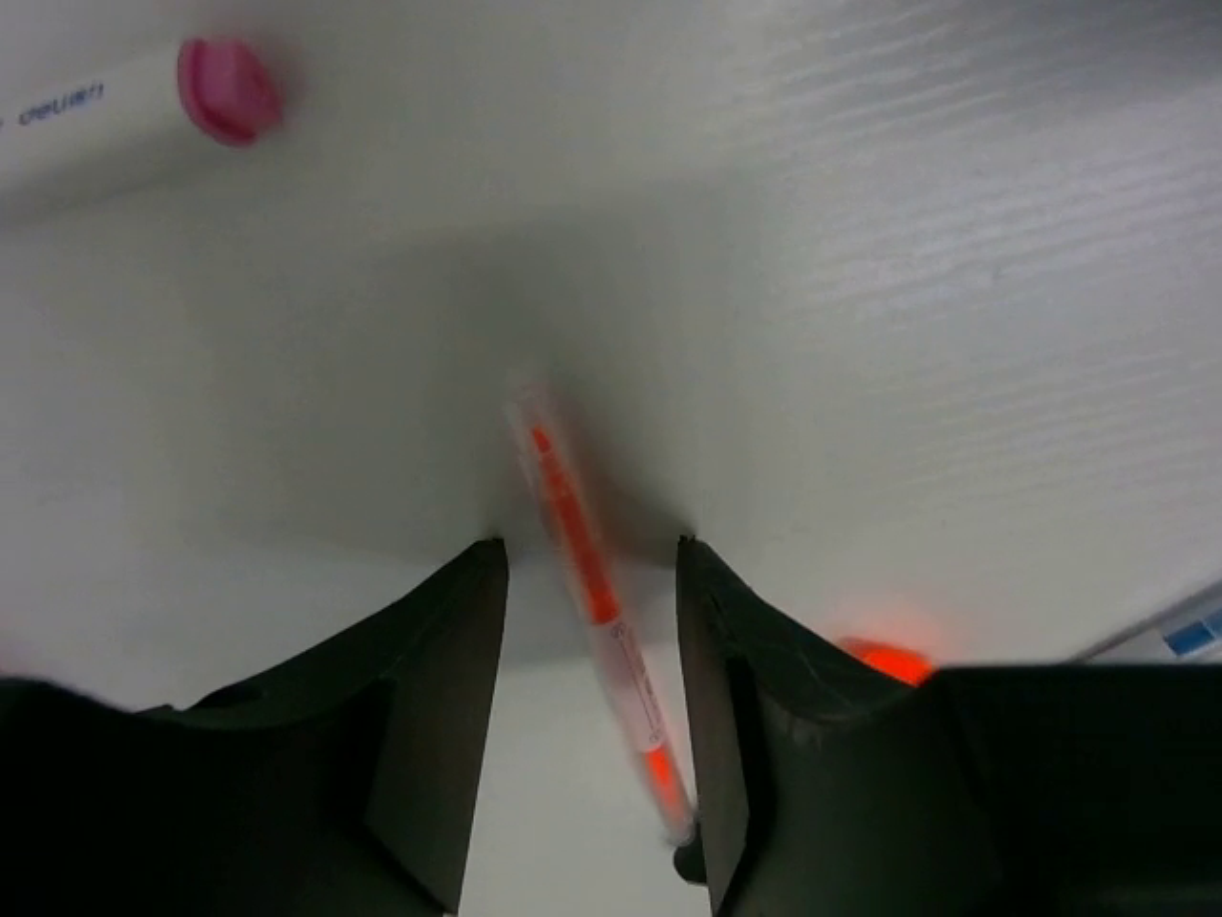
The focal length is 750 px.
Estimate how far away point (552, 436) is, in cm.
13.2
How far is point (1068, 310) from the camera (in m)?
0.12
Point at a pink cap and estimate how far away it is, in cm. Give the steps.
Location: (231, 100)
Opposite edges: (186, 112), (263, 66)
Apparent size = √((263 - 186)² + (112 - 66)²) = 90 px
Physical size ≈ 1.1 cm
Distance = focal length × physical size / apparent size = 750 × 1.1 / 90 = 9.2 cm
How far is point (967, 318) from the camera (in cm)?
12.0
